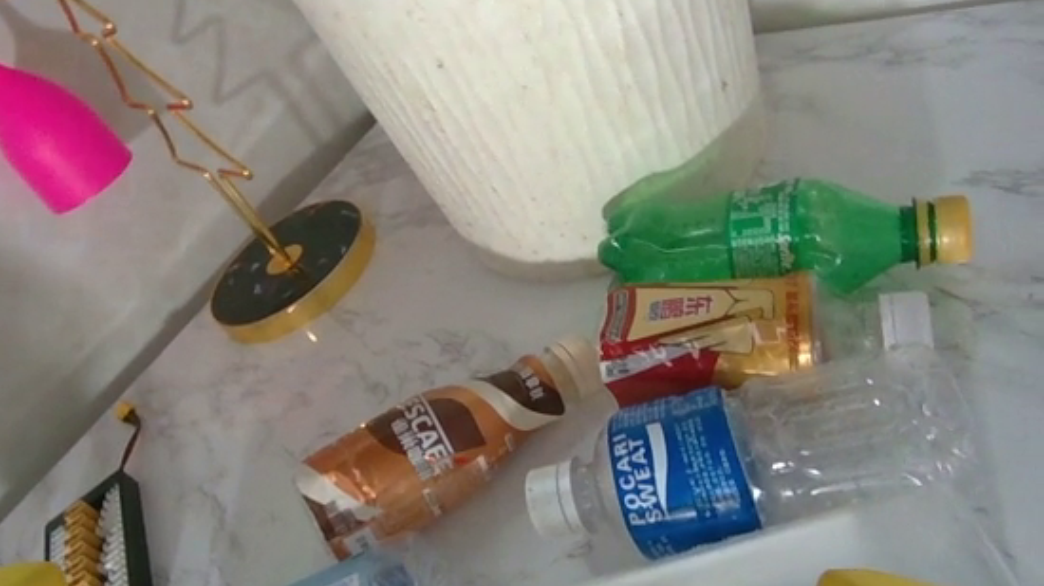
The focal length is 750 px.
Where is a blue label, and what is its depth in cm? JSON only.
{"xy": [684, 488], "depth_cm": 27.1}
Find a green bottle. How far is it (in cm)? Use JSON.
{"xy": [826, 228], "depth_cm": 33.1}
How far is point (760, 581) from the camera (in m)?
0.23
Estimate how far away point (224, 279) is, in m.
0.66
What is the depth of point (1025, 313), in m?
0.31
